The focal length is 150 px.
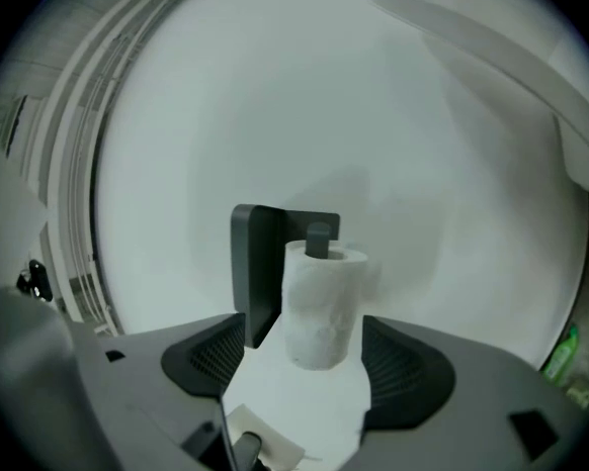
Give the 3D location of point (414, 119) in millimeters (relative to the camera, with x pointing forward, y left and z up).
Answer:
(151, -167, 164)

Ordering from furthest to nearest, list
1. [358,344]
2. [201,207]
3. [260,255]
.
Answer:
[201,207] > [358,344] > [260,255]

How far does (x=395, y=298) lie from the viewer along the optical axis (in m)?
0.19

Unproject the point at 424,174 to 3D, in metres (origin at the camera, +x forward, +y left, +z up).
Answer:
(0.161, -0.174, 0.084)

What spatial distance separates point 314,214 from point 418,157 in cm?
16.7

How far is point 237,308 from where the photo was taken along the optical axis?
0.456 feet

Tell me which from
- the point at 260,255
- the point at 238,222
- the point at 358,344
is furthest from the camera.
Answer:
the point at 358,344

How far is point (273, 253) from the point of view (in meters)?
0.20

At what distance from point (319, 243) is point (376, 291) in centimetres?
14.1

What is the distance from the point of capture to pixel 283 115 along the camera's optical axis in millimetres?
200

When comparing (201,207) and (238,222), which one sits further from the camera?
(201,207)

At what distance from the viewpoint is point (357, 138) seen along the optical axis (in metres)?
0.18

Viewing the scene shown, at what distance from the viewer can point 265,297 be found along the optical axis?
0.569 feet

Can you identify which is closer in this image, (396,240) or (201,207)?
(396,240)

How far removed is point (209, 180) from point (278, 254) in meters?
0.19

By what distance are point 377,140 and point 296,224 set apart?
16.2 cm

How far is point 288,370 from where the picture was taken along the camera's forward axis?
259 millimetres

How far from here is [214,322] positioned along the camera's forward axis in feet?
0.21

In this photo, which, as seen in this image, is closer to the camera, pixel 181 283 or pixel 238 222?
pixel 238 222

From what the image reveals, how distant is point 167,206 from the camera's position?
29.7 centimetres

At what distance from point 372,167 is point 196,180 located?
0.999 feet

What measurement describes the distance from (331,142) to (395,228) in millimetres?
147

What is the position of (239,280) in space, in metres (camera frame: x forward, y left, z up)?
(0.135, 0.052, -0.042)
